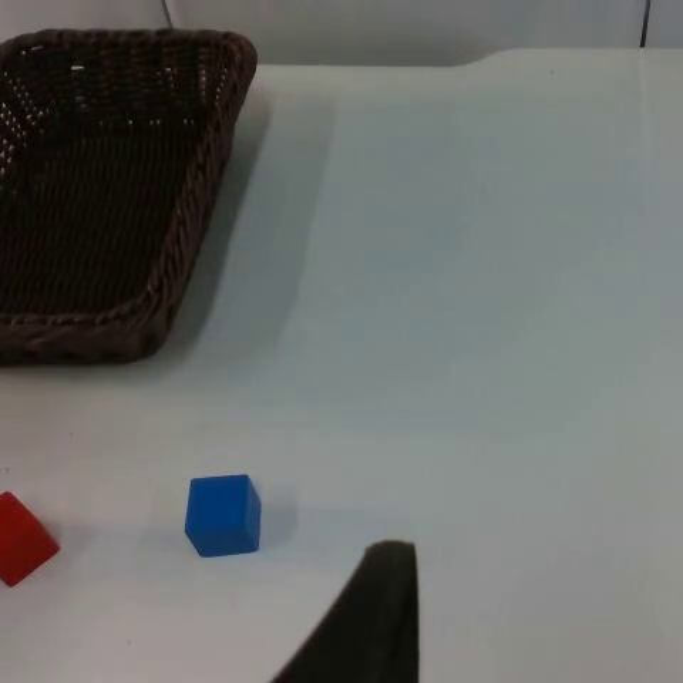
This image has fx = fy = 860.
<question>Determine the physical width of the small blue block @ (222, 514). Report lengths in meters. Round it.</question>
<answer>0.04 m.</answer>
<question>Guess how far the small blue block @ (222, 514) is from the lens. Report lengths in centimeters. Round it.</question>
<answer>42 cm.</answer>
